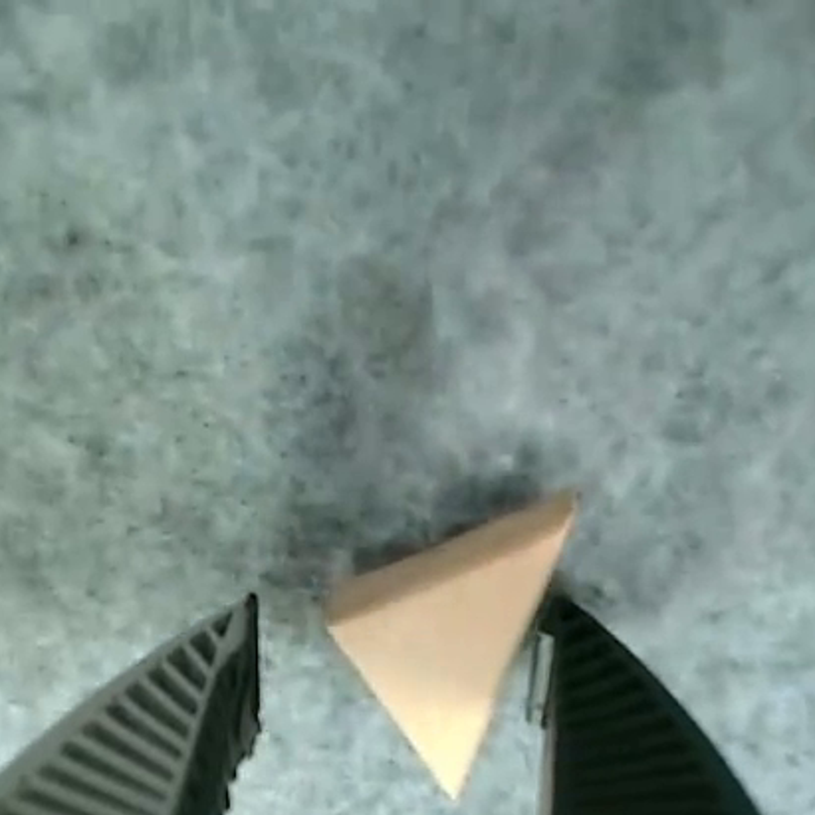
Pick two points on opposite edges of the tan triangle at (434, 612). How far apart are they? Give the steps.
Real span ≈ 2.4 cm
Endpoints: (351, 578), (517, 647)
Apparent span = √((517 - 351)² + (647 - 578)²) = 180 px
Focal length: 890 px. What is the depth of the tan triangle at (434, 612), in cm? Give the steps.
Distance = focal length × real span / apparent span = 890 × 2.4 / 180 = 11.9 cm
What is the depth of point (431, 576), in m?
0.113
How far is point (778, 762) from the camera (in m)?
0.133
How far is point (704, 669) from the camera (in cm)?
12.6
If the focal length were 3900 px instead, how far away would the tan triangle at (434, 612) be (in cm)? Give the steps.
Distance = focal length × real span / apparent span = 3900 × 2.4 / 180 = 52.0 cm
